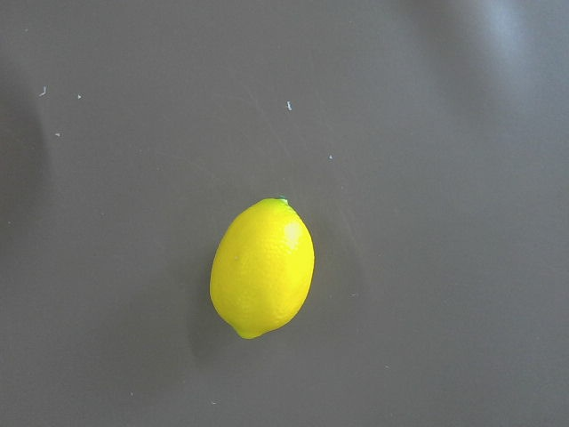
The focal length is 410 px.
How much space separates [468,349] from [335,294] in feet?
0.367

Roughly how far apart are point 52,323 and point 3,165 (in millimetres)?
121

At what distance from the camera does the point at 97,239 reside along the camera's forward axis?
303mm

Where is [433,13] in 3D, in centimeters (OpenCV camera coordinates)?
(11.9, -16.3, 33.2)

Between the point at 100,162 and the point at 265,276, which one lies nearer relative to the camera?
the point at 265,276

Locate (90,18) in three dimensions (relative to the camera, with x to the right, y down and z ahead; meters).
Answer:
(-0.148, -0.151, 0.314)

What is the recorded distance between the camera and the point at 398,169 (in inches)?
12.69

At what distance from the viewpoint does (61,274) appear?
0.300m

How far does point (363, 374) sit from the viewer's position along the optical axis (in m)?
0.311

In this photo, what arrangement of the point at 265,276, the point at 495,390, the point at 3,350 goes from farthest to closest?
the point at 495,390, the point at 3,350, the point at 265,276

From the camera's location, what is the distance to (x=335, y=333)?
0.311m

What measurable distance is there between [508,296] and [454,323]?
4.8 cm

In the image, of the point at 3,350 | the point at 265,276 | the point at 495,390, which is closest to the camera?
the point at 265,276

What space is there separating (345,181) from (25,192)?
0.779 feet

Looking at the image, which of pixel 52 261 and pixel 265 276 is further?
pixel 52 261

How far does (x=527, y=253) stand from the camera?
32.6 cm

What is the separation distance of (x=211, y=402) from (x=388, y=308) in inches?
5.86

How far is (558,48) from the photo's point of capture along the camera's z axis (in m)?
0.338

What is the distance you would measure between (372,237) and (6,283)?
0.886 ft

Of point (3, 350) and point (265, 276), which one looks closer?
point (265, 276)

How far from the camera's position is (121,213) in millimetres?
306

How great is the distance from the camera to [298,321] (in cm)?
31.0

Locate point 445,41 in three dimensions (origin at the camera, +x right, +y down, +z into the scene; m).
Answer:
(0.129, -0.140, 0.331)
